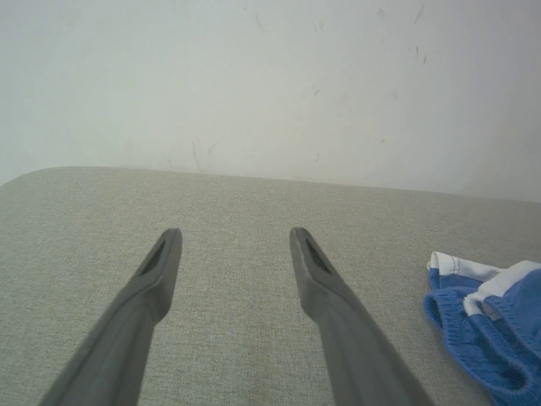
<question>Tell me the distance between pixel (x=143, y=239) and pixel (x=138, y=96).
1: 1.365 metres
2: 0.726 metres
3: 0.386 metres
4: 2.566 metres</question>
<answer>3</answer>
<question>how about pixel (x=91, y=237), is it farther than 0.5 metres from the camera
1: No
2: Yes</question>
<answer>1</answer>
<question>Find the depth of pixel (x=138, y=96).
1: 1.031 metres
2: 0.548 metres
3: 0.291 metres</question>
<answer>2</answer>
